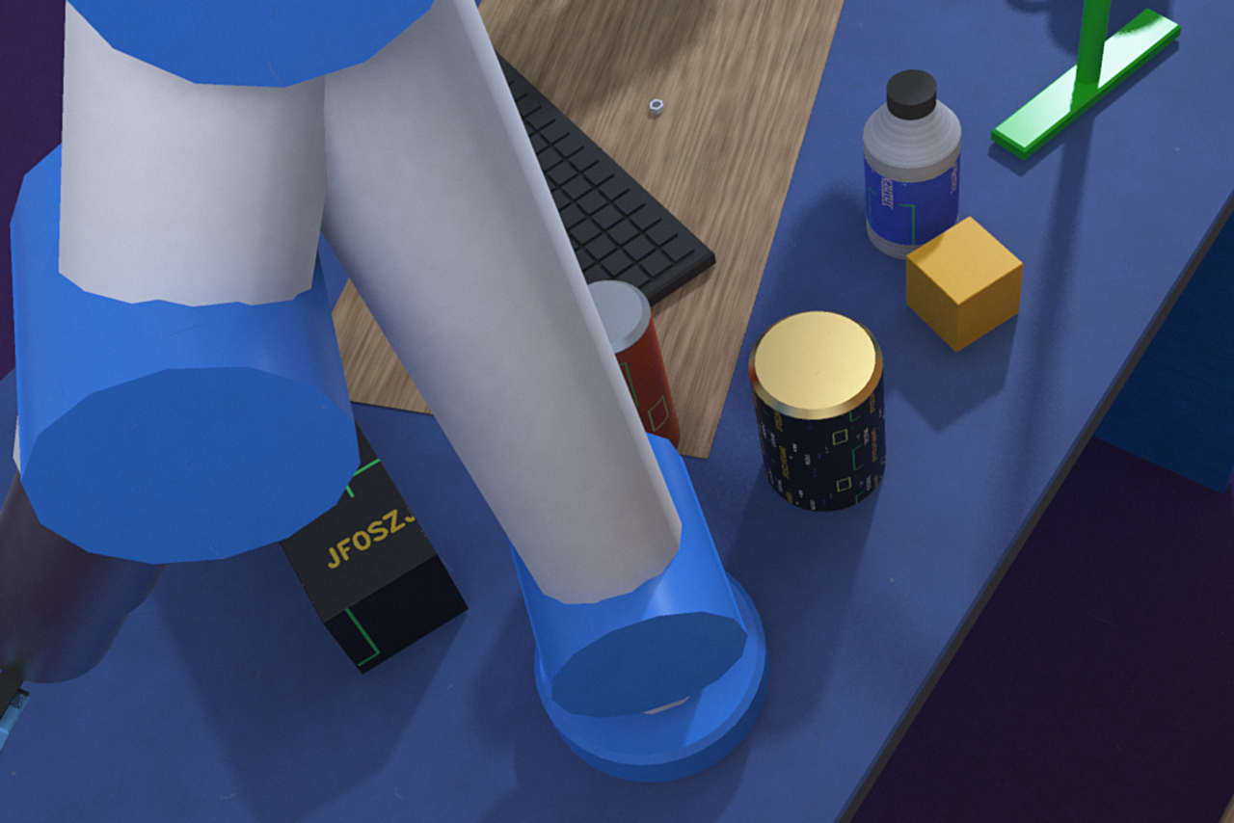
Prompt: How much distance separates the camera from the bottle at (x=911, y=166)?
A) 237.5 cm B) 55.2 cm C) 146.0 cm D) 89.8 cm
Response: D

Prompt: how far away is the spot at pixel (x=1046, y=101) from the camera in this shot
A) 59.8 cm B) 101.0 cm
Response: B

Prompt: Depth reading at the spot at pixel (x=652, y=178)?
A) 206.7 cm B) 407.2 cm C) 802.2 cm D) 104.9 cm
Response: D

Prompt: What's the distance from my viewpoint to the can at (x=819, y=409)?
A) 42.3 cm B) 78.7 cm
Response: B

